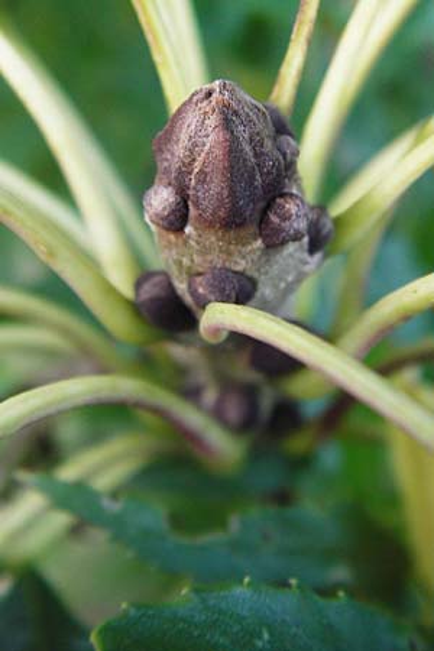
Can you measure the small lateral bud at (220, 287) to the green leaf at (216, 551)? 0.9 inches
